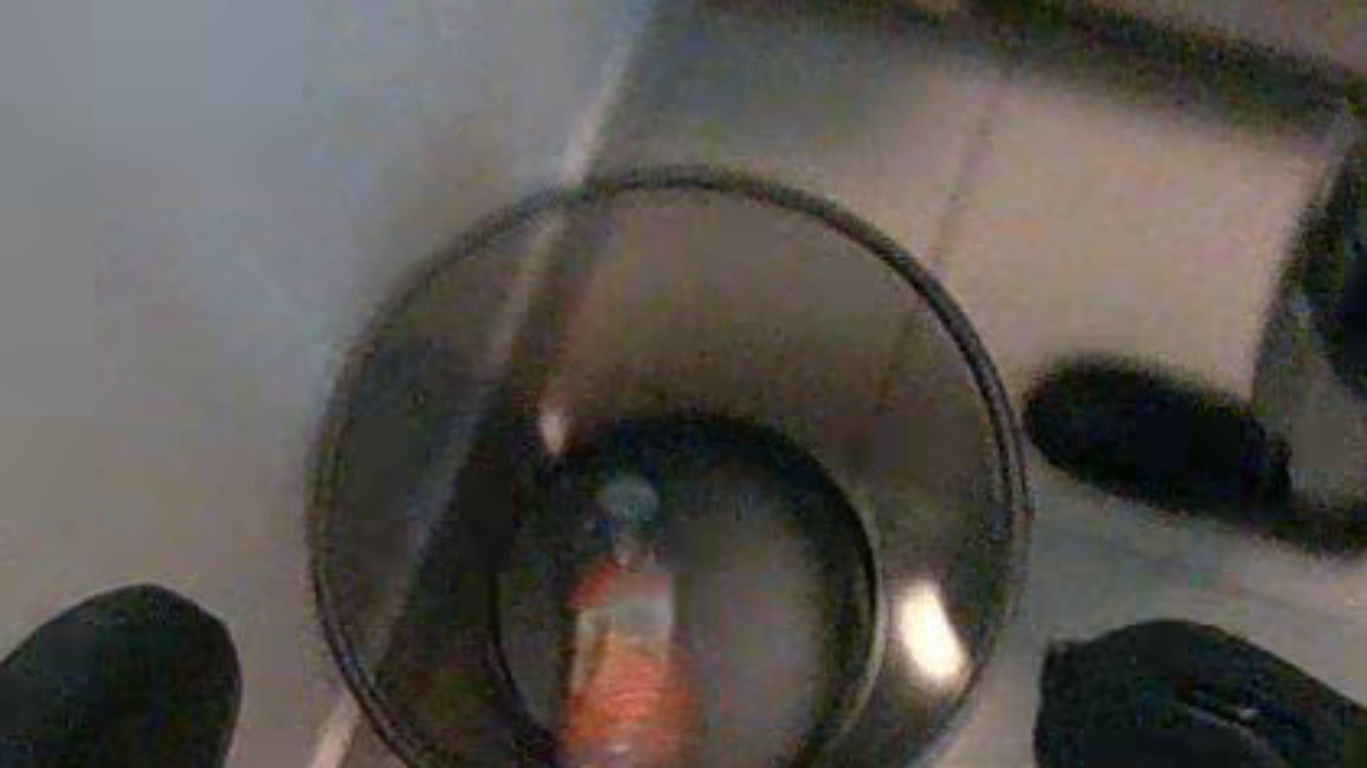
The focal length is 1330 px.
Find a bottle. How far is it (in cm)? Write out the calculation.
Pixel: (629, 688)
Endpoints: (571, 628), (678, 637)
Size in pixels = sqrt((678 - 571)^2 + (637 - 628)^2) = 107 px
True size: about 5.2 cm
Depth = focal length * true size / size in pixels = 1330 * 5.2 / 107 = 64.6 cm
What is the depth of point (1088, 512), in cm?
64.8
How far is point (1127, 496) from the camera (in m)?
0.64
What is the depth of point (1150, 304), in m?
0.65
